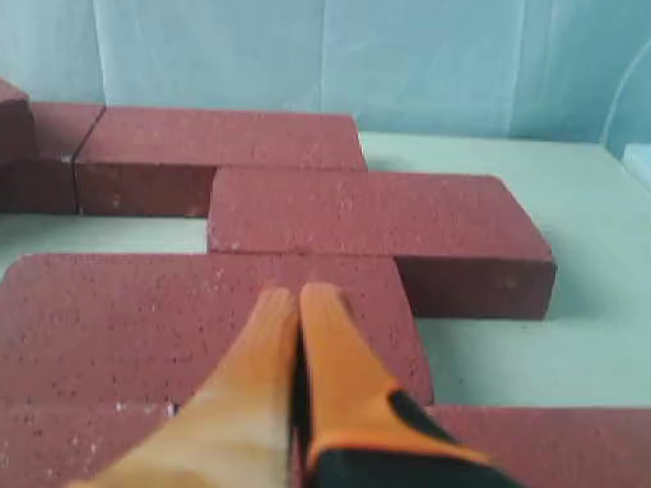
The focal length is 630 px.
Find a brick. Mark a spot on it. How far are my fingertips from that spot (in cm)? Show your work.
Where the fingertips would meet: at (302, 332), depth ~ 12.0 cm
Brick: at (473, 256), depth ~ 41.5 cm
Forward = object depth - fingertip depth = 41.5 - 12.0 = 29.5 cm
Right of the fingertips ~ 11.1 cm
Down from the fingertips ~ 2.8 cm
Total distance = sqrt(forward**2 + right**2 + down**2) = sqrt(29.5**2 + 11.1**2 + 2.8**2) = 31.6 cm
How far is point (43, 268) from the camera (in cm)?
37.4
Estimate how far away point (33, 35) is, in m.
0.696
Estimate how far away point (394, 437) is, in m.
0.070
